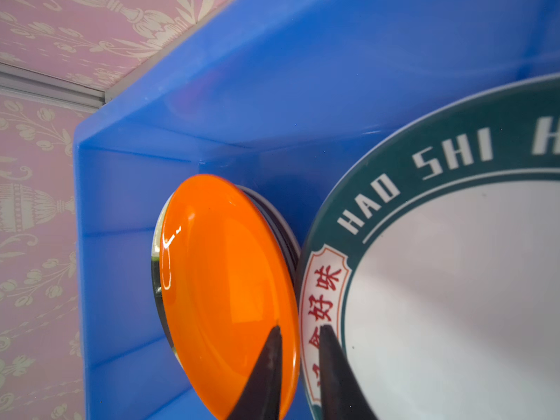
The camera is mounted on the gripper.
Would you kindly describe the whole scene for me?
A blue plastic bin holds a glossy orange dish and a white plate with a dark green rim, lettering and red characters. More dishware sits behind the orange dish, and dark gripper tips show at the bottom edge. Outside the bin is a pink surface with a pale decorative pattern.
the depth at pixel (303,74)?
The camera sees pixel (303,74) at a depth of 7.3 cm.
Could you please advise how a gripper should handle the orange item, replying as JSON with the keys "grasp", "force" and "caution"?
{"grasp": "pinch the exposed rim with one finger on each side", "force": "gentle but firm", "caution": "the surface is glossy and may slip, and it rests close to other dishes"}
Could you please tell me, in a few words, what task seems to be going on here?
Handling dishes in a bin
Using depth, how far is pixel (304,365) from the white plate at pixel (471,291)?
The distance of pixel (304,365) from the white plate at pixel (471,291) is about 9.0 cm.
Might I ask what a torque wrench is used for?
It is used to tighten bolts or nuts to a specific torque.
